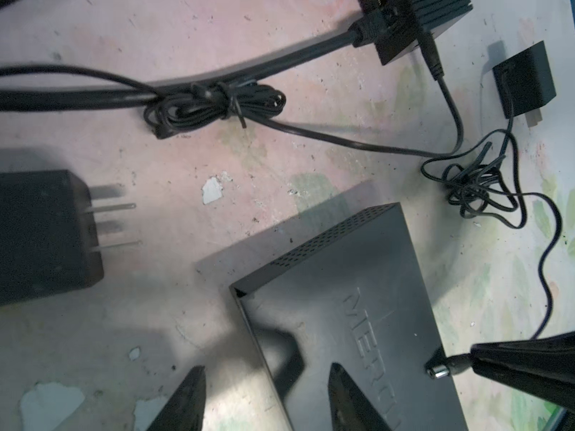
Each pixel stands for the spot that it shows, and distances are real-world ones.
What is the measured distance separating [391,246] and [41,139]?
163 mm

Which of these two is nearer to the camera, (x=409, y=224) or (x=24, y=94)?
(x=24, y=94)

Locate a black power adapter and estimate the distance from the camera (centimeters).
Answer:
(10, 243), 6.1 centimeters

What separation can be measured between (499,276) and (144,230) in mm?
306

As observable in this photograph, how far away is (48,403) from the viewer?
77 mm

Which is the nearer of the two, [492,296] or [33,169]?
[33,169]

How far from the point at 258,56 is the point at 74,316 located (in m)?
0.143

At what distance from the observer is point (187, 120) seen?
0.098 m

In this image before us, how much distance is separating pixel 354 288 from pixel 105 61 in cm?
14.5

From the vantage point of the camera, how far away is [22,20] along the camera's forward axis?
0.086m

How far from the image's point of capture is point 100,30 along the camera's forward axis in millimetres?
98

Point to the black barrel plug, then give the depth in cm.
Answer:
(440,369), 14.7 cm

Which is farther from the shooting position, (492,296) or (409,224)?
(492,296)

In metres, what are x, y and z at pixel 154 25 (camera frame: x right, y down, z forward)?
(-0.060, -0.079, 0.109)

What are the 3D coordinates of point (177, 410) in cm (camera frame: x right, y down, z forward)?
(-3.2, 5.3, 6.5)

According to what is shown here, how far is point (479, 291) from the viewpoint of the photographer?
229 mm

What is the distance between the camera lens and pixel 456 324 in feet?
0.682

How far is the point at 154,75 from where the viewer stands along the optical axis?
107mm

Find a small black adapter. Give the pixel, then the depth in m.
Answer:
[523, 78], 0.247 m

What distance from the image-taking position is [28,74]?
8.5cm
